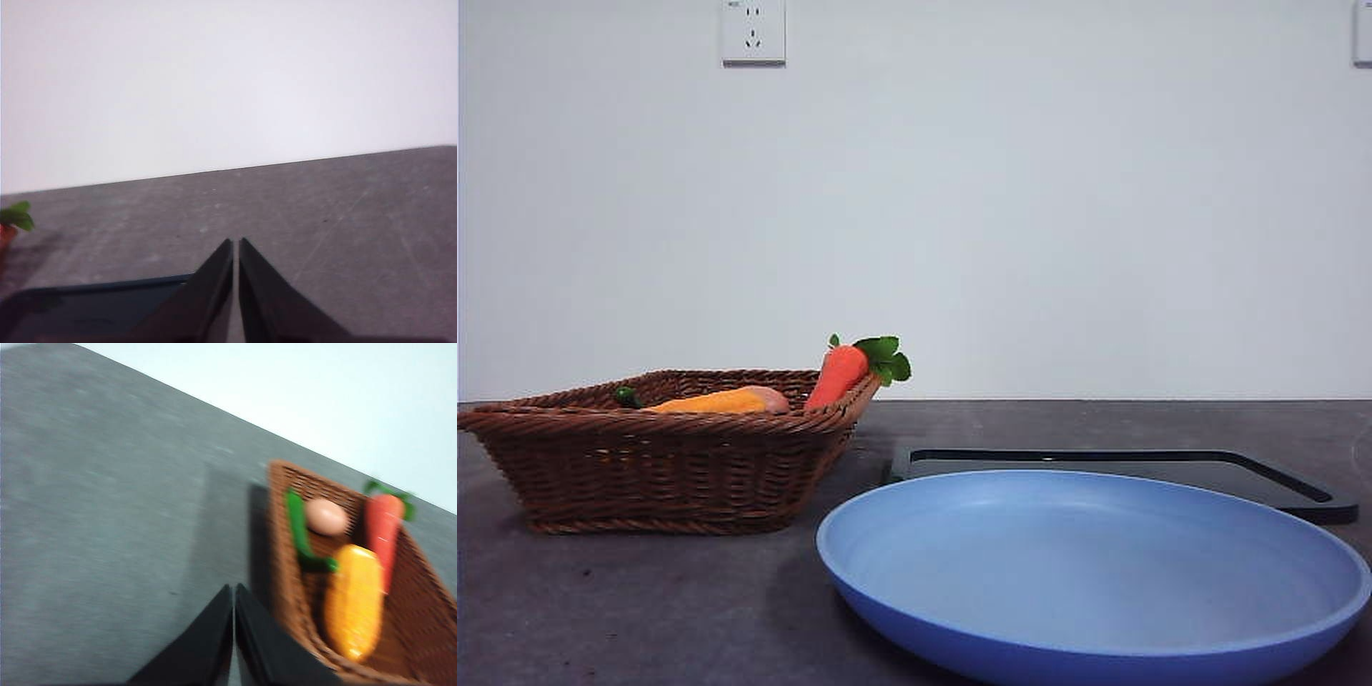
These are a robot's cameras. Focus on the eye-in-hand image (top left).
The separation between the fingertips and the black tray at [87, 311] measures 0.302 m.
